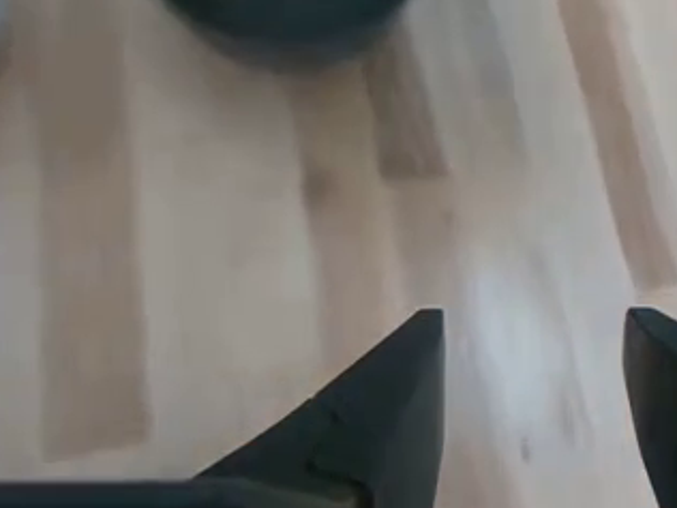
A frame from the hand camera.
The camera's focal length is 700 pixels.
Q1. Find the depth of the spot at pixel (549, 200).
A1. 39.3 cm

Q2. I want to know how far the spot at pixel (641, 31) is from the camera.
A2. 42.1 cm

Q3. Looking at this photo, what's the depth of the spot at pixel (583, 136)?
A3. 40.3 cm

